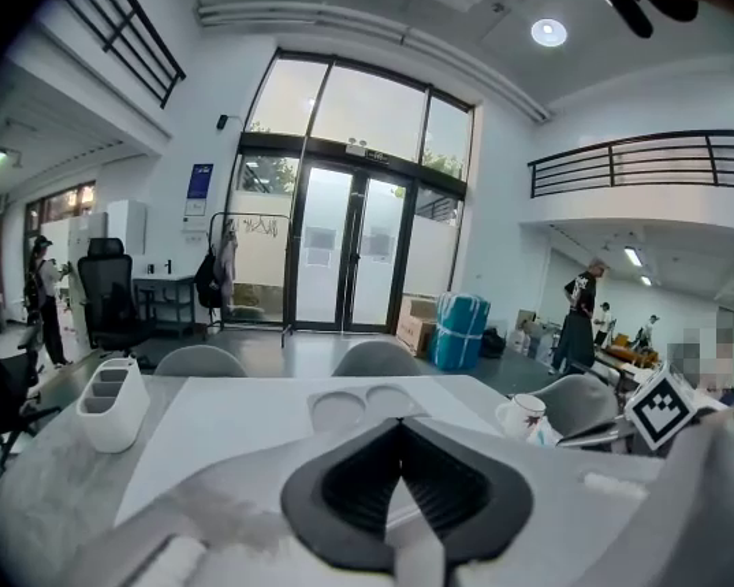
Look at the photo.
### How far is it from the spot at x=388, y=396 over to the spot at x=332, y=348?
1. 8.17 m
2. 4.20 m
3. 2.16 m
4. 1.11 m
3. 2.16 m

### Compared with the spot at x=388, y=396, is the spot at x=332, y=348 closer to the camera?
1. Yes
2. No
2. No

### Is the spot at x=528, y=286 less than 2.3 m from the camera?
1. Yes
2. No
2. No

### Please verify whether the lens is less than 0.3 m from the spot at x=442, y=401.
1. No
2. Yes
1. No

